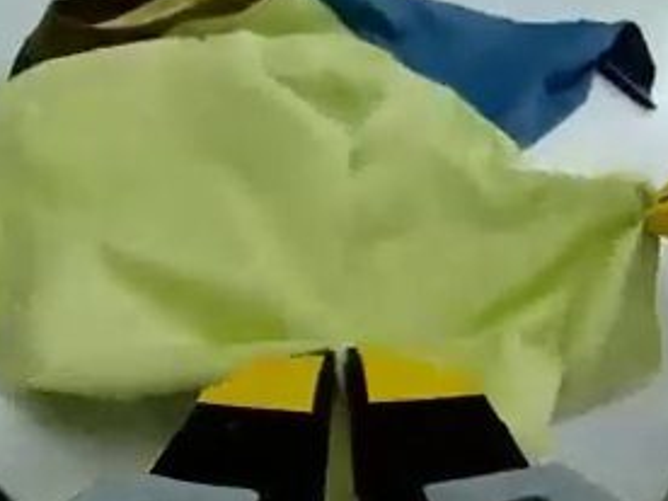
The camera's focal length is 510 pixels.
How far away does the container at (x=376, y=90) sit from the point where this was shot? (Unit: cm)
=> I don't see the container anywhere in the frame.
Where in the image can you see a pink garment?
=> I can't spot any pink garment.
Tell me the distance from the viewpoint to the spot at (x=412, y=8). (Unit: cm)
=> The distance from the camera to the spot at (x=412, y=8) is 32.0cm.
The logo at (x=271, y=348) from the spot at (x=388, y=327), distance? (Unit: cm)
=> I don't see any logo in this image.
Which has the lower depth value, the garment at (x=279, y=206) or the spot at (x=173, y=323)?
=> Of the garment at (x=279, y=206) and the spot at (x=173, y=323), nearest the camera position is the spot at (x=173, y=323).
